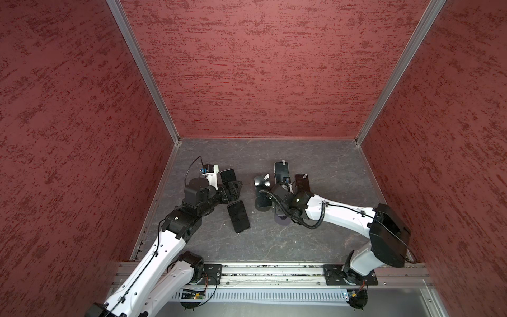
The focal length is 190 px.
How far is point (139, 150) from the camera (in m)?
0.89
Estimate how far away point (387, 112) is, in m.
1.01
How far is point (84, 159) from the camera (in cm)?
61.4
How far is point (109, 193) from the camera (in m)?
0.72
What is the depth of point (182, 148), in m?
1.20
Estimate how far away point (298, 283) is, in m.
0.74
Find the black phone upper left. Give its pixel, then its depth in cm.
(226, 176), 91.2 cm
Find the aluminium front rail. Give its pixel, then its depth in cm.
(232, 274), 77.0 cm
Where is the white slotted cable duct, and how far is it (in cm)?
(196, 297), 72.9 cm
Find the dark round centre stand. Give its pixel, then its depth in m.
(263, 209), 0.924 m
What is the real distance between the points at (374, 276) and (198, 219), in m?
0.72
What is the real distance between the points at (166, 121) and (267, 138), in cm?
62.9
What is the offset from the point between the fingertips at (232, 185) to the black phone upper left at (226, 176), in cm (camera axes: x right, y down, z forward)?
-5.2, -2.0, 15.9
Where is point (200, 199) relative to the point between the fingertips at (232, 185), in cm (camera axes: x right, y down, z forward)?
-6.5, 1.5, -19.4
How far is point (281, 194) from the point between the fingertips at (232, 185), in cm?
20.5
